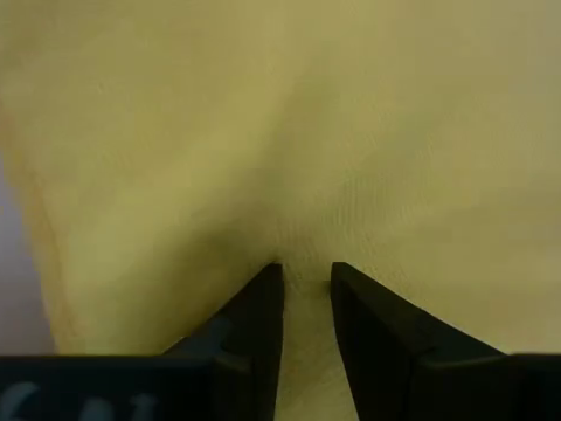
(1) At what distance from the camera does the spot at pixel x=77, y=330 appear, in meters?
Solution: approximately 0.091 m
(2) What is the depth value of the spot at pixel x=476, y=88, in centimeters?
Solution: approximately 13.4 cm
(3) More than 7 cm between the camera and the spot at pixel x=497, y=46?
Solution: yes
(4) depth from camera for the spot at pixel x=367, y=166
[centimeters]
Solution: approximately 12.0 cm
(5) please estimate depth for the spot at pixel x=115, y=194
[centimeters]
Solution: approximately 9.6 cm
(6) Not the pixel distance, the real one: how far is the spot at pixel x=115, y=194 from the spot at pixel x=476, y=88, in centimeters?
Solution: approximately 12.3 cm
